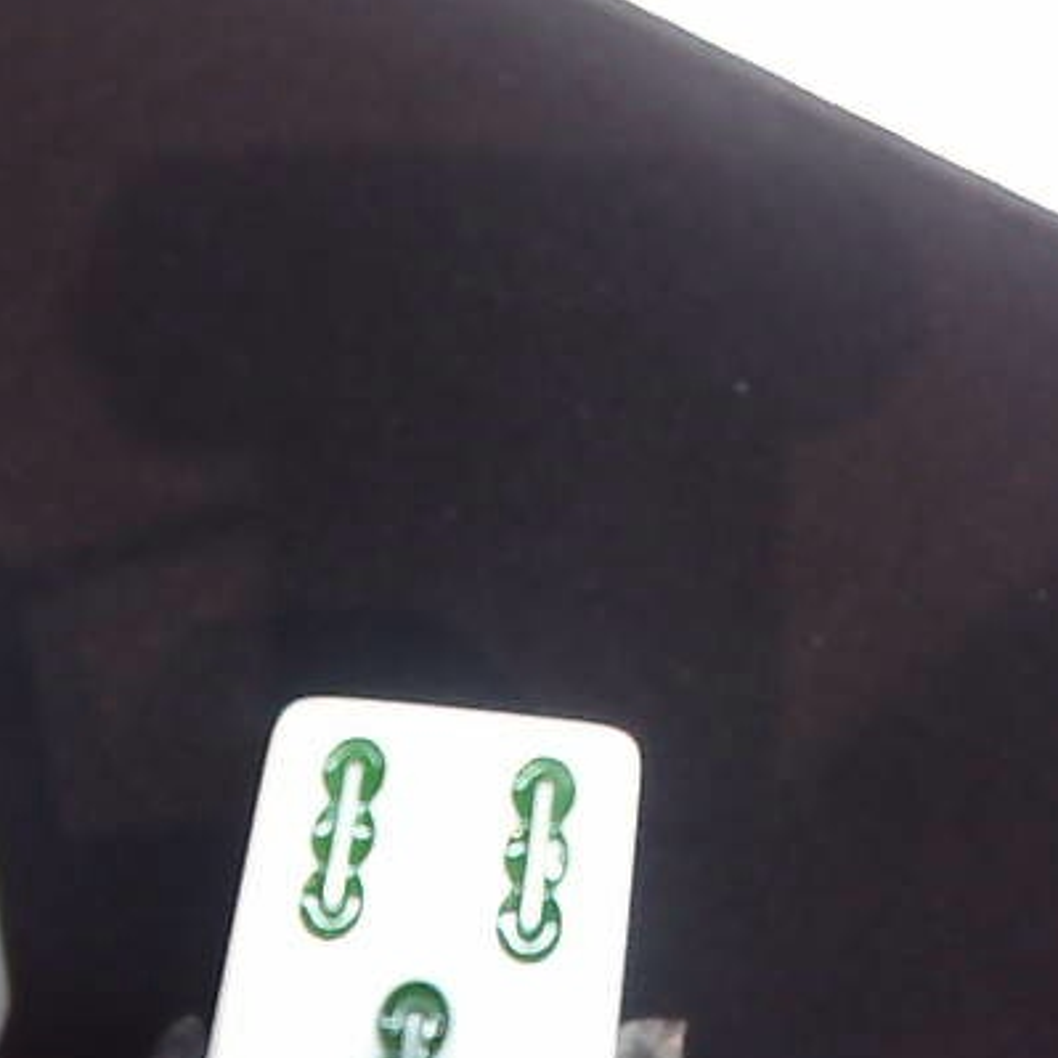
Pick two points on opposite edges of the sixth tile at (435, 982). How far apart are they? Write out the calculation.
Real size ≈ 3.2 cm
Endpoints: (225, 961), (618, 1002)
Size in the image = √((618 − 225)² + (1002 − 961)²) = 395 px
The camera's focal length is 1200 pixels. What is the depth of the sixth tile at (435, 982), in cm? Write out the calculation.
Depth = focal length × real size ÷ size in the image = 1200 × 3.2 ÷ 395 = 9.7 cm
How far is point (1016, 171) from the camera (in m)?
0.141
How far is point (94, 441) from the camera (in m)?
0.118
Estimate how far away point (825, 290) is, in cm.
13.4
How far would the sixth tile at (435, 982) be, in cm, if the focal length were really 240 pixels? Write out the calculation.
Depth = focal length × real size ÷ size in the image = 240 × 3.2 ÷ 395 = 1.9 cm
